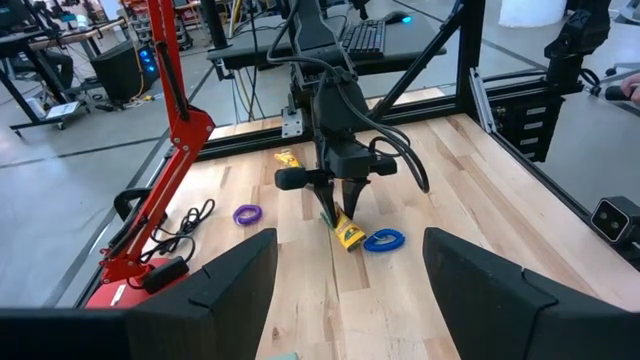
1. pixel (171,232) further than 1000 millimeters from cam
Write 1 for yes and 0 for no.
0
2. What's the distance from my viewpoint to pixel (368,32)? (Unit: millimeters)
about 1213 millimeters
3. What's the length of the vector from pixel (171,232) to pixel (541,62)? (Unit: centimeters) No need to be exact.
about 367 centimeters
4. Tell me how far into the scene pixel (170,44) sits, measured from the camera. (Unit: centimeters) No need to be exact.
about 33 centimeters
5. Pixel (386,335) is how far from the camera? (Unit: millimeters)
about 374 millimeters
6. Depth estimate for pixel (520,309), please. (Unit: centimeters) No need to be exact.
about 6 centimeters
